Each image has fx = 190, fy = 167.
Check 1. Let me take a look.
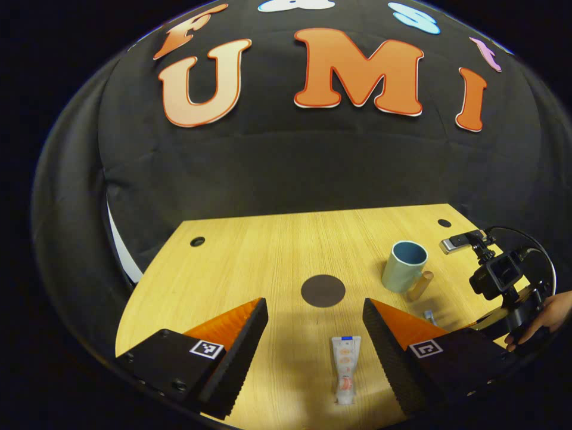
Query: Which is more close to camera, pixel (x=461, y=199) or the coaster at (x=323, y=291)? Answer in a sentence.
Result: Between pixel (x=461, y=199) and the coaster at (x=323, y=291), the one closer to the camera is the coaster at (x=323, y=291).
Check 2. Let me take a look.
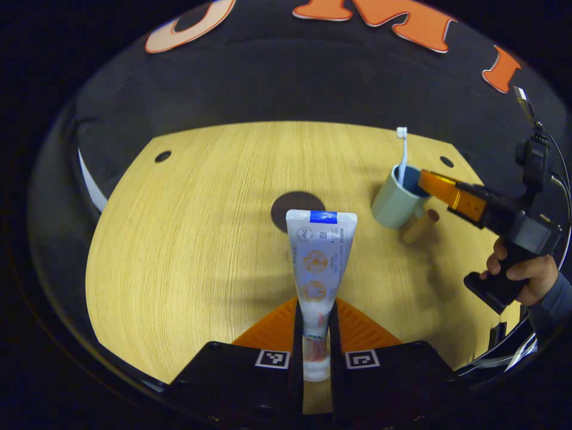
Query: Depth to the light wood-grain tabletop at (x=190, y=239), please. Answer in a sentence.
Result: The light wood-grain tabletop at (x=190, y=239) appears at a camera distance of 34.6 cm.
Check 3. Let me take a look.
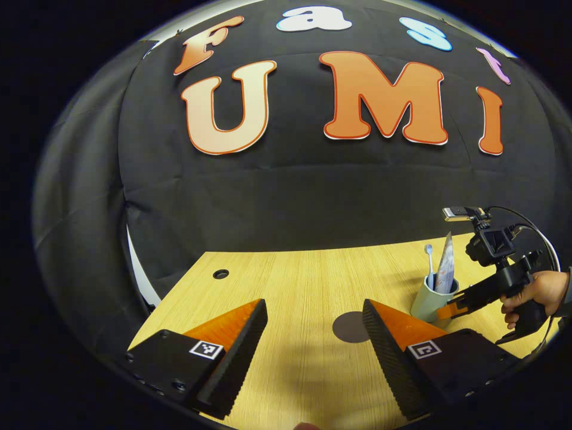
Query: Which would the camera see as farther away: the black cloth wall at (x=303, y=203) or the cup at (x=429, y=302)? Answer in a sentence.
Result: Of the black cloth wall at (x=303, y=203) and the cup at (x=429, y=302), the more distant from the viewpoint is the black cloth wall.
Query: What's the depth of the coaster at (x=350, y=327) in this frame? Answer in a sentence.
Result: The camera is separated from the coaster at (x=350, y=327) by 33.4 cm.
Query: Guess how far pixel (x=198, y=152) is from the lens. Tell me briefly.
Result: The scene depth at pixel (x=198, y=152) is 55.2 cm.
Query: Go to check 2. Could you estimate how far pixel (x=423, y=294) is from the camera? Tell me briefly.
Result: The z-distance from the camera to pixel (x=423, y=294) is 25.8 cm.
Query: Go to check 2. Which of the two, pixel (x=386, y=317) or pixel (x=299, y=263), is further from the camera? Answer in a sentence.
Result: When pixel (x=386, y=317) and pixel (x=299, y=263) are compared by camera distance, the farther is pixel (x=386, y=317).
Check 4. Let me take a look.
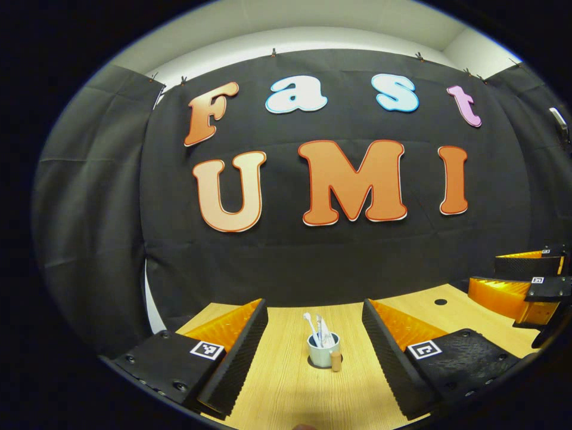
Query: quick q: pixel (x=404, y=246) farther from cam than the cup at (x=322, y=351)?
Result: Yep.
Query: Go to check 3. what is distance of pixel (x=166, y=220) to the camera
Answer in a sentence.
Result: From where the picture was taken, pixel (x=166, y=220) is about 62.5 cm away.
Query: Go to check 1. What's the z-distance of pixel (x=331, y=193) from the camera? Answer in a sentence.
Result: As far as I can tell, pixel (x=331, y=193) is 49.1 cm from the camera.
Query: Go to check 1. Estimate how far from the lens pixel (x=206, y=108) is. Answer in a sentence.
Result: The distance from the camera to pixel (x=206, y=108) comes out to 35.5 cm.
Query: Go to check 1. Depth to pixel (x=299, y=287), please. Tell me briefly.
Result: In camera coordinates, pixel (x=299, y=287) has a depth of 32.9 cm.
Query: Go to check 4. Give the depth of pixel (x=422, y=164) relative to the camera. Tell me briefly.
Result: The camera sees pixel (x=422, y=164) at a depth of 57.6 cm.
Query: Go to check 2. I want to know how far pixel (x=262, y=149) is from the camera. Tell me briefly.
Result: Pixel (x=262, y=149) lies at roughly 50.6 cm from the camera.
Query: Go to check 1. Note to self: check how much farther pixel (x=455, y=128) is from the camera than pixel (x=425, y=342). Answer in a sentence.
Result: Along the optical axis, pixel (x=455, y=128) is offset behind pixel (x=425, y=342) by 26.1 cm.
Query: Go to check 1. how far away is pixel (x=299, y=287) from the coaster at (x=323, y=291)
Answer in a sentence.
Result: The Euclidean distance from the coaster at (x=323, y=291) to pixel (x=299, y=287) measures 4.7 cm.
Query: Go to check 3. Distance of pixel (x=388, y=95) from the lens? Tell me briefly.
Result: Pixel (x=388, y=95) appears at a camera distance of 37.0 cm.
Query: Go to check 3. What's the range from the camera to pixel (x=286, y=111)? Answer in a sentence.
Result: Relative to the camera, pixel (x=286, y=111) sits at a depth of 45.7 cm.
